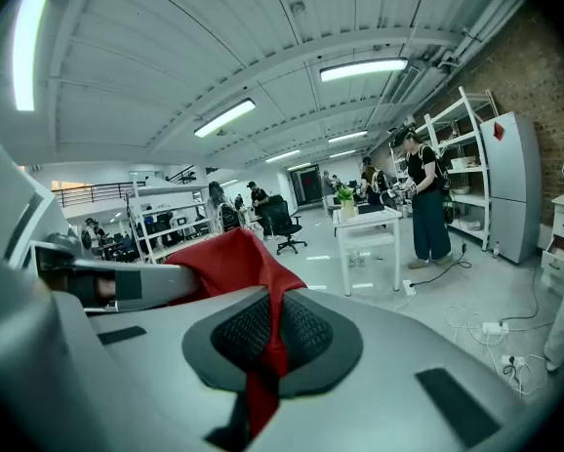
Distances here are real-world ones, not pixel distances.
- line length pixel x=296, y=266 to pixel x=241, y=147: 321cm
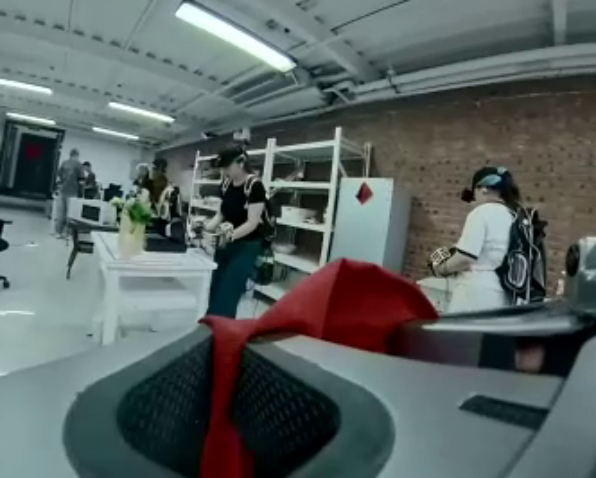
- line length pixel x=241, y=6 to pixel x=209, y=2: 28cm
